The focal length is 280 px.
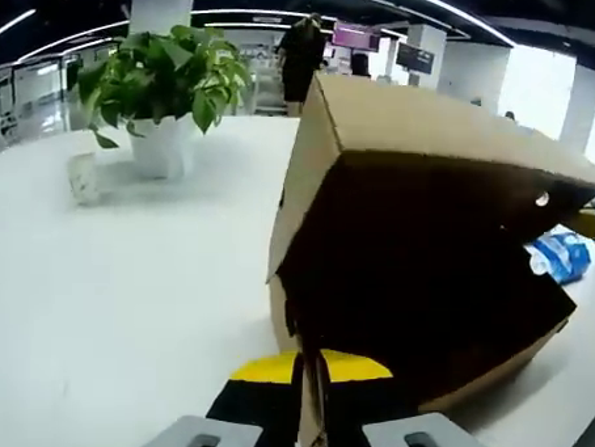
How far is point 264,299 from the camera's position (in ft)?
0.945

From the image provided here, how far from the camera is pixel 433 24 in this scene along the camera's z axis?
4.527 meters

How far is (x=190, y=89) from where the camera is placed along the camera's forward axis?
0.409 metres

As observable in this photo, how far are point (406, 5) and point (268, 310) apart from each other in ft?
20.897

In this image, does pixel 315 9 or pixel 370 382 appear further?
pixel 315 9

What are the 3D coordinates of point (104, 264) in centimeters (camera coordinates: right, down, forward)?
(-25.6, 5.2, 29.8)

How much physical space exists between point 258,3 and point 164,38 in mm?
6419

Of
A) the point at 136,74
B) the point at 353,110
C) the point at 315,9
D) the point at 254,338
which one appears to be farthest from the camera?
the point at 315,9

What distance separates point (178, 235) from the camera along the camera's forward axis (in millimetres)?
366

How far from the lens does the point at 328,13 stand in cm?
522.2

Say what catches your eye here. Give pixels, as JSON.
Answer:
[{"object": "shoe box", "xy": [408, 245]}]

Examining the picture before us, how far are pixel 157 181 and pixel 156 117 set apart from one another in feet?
0.453

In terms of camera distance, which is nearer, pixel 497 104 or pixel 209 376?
pixel 209 376

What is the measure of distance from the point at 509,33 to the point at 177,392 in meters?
6.621

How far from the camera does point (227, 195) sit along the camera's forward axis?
0.471m

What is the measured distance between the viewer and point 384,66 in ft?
18.029

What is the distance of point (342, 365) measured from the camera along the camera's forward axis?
0.093 m

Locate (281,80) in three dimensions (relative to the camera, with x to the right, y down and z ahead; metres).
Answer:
(-0.199, -1.594, 2.806)
